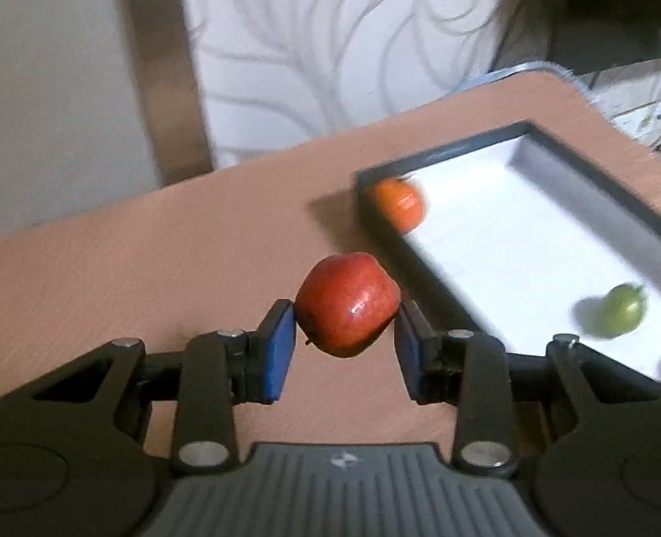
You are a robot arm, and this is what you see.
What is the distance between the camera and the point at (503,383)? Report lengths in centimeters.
8.2 centimeters.

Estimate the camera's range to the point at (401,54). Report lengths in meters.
0.538 meters.

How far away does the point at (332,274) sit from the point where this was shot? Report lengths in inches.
5.6 inches.

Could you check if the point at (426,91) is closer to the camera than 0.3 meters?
No.

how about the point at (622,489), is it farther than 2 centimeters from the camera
Yes.

